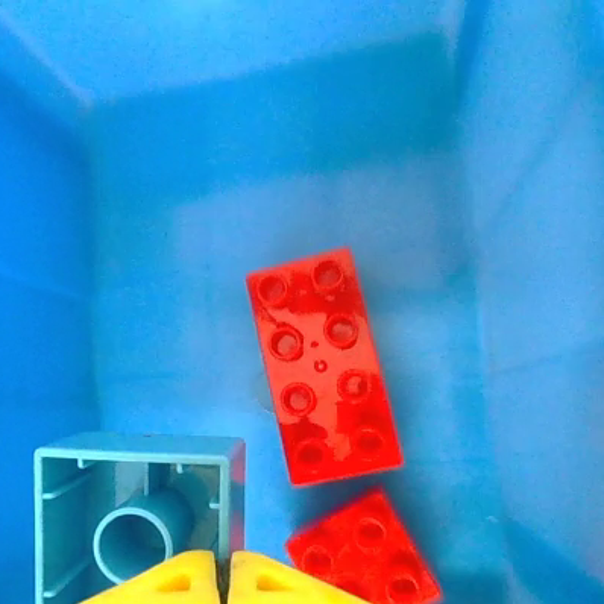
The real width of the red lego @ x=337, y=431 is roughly 30 mm.
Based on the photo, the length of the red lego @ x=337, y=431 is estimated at 62 mm.
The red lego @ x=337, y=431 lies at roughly 164 mm from the camera.
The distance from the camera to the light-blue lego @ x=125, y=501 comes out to 110 mm.
